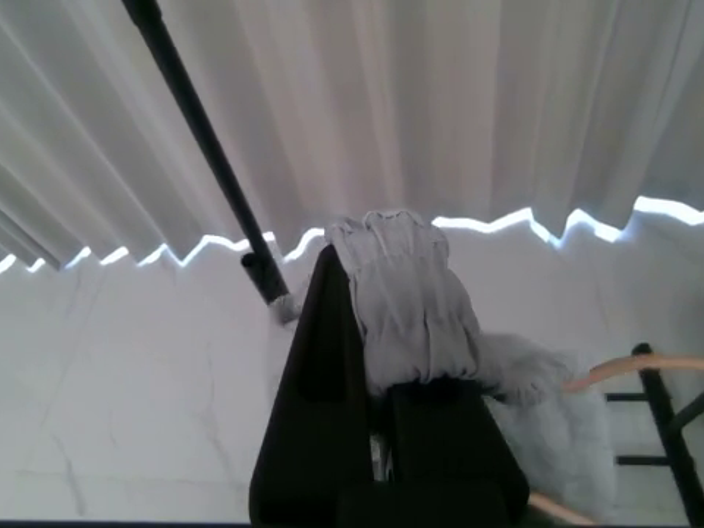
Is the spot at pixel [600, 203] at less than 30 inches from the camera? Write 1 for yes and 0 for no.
0

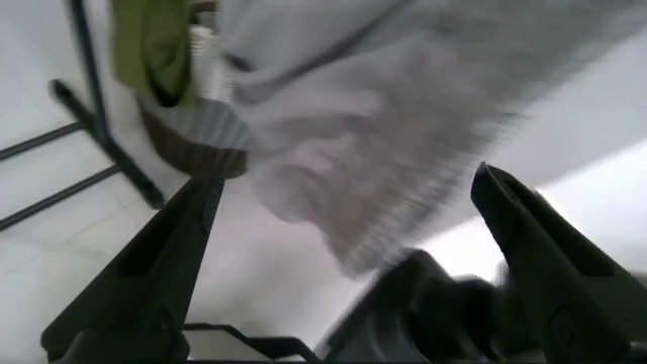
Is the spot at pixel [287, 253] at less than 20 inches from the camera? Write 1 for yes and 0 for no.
0

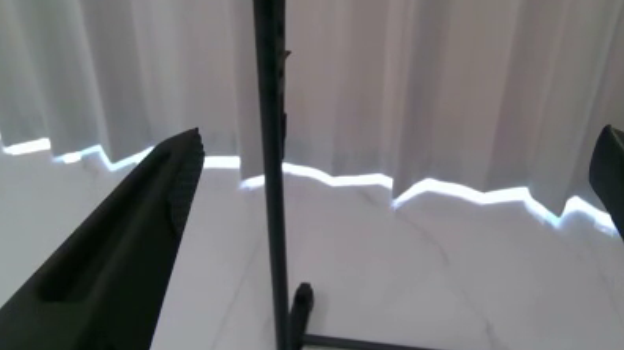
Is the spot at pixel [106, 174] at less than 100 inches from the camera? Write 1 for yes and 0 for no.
1

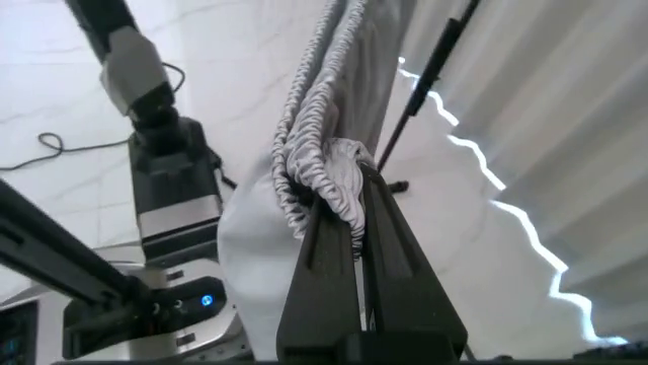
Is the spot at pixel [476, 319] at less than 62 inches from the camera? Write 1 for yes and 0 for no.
1

